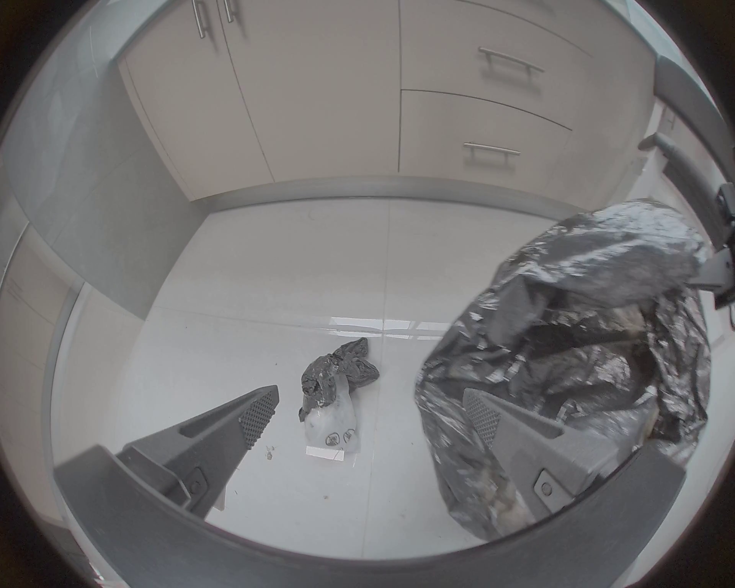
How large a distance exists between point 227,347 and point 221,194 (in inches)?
23.98

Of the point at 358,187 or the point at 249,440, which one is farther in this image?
the point at 358,187

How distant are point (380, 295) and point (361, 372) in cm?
18.7

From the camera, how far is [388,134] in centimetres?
39.7

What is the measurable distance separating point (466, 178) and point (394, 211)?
233 mm

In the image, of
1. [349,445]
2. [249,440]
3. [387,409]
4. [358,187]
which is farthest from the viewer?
[358,187]

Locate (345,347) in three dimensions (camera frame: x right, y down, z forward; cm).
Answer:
(-3.8, 9.5, 34.9)

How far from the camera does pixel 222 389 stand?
345mm

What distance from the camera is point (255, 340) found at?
15.74 inches

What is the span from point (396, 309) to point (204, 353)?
47.0 cm

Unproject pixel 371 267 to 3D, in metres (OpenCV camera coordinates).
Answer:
(0.011, -0.066, 0.476)

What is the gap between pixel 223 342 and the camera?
40.1 cm

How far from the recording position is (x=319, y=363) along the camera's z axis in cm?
30.5

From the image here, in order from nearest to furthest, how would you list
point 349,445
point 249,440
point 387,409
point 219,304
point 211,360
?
point 249,440, point 349,445, point 387,409, point 211,360, point 219,304

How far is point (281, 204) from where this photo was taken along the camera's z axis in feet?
2.123

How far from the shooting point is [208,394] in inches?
13.34

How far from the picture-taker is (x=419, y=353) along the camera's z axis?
36.7 centimetres

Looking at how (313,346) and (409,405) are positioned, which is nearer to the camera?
(409,405)

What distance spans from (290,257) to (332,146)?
314mm

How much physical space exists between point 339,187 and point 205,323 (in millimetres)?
569

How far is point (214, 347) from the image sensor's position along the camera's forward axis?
39.6 cm

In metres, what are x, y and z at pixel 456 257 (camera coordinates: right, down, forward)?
(0.229, -0.097, 0.478)
